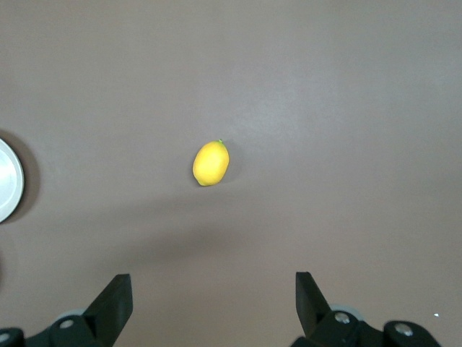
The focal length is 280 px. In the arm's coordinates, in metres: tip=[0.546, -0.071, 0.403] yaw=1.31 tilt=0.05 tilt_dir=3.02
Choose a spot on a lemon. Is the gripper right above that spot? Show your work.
Lemon: pixel (212, 158)
Where the gripper would land: (227, 191)
Offset right in the image ≈ -0.024 m
Offset up in the image ≈ 0.066 m
Image right, in the arm's axes = (cos(yaw), sin(yaw)) = (cos(1.31), sin(1.31)) = (0.258, 0.966)
Image up, in the arm's axes = (-sin(yaw), cos(yaw)) = (-0.966, 0.258)
Move = offset right * image right + offset up * image up = -0.024 * (0.258, 0.966) + 0.066 * (-0.966, 0.258) = (-0.070, -0.006) m
New position = tip + move = (0.546, -0.071) + (-0.070, -0.006) = (0.476, -0.077) m
Distance to move = sqrt((-0.070)^2 + (-0.006)^2) = 0.070 m
Lined up (within 0.02 m)? 0.070 >= 0.02, so no
